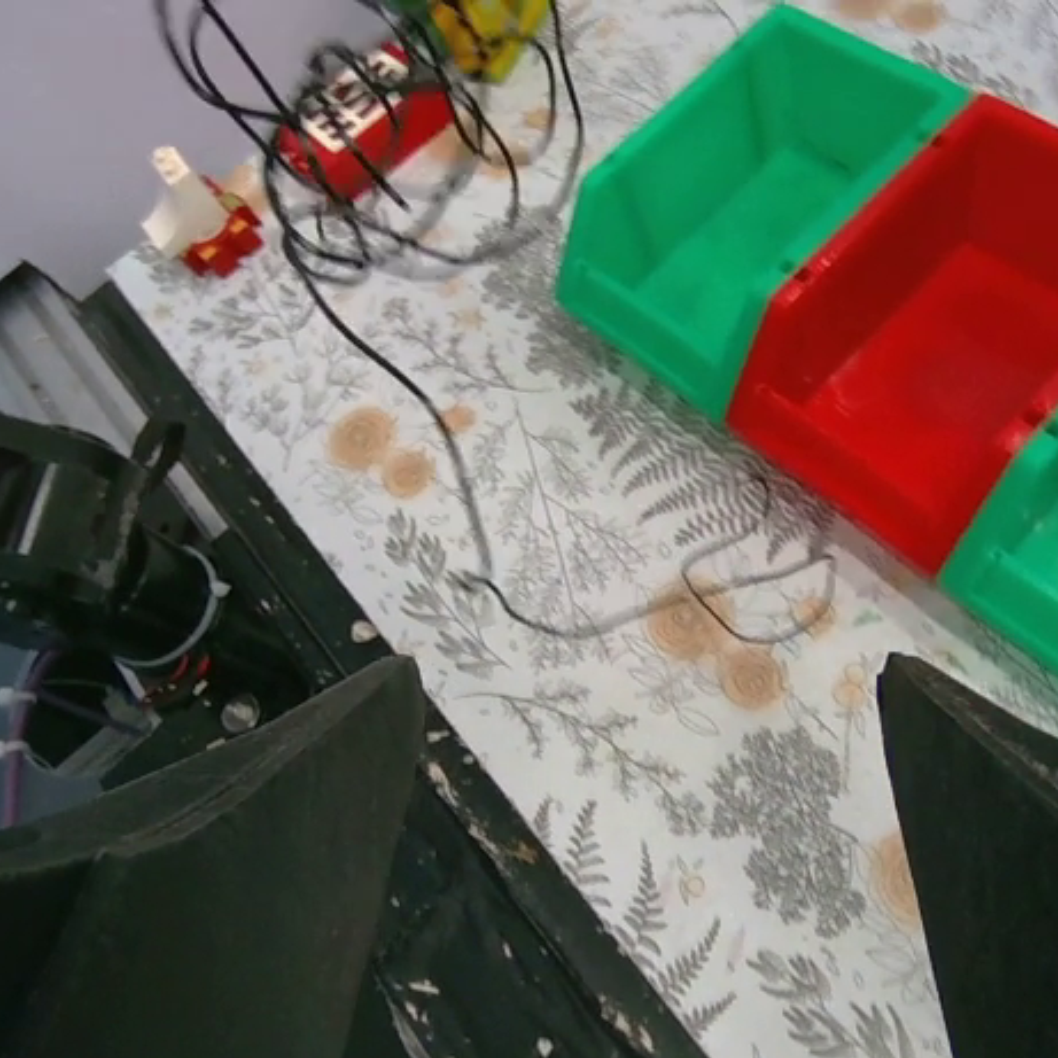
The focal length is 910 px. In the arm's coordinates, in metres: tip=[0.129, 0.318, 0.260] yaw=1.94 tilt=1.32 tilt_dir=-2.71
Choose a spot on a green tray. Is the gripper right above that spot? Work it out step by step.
Green tray: at (740, 177)
Going straight down, the gripper lands at: (786, 859)
Error right in the picture: about -0.003 m
Error up in the picture: about 0.357 m
Picture right, in the arm's axes = (cos(yaw), sin(yaw)) = (cos(1.94), sin(1.94)) = (-0.361, 0.933)
Picture up, in the arm's axes = (-sin(yaw), cos(yaw)) = (-0.933, -0.361)
Move = error right * picture right + error up * picture up = -0.003 * (-0.361, 0.933) + 0.357 * (-0.933, -0.361) = (-0.332, -0.132) m
Goal = tip + move = (0.129, 0.318) + (-0.332, -0.132) = (-0.203, 0.186) m
Distance to move = sqrt((-0.332)^2 + (-0.132)^2) = 0.357 m
Lined up (within 0.02 m)? 0.357 >= 0.02, so no
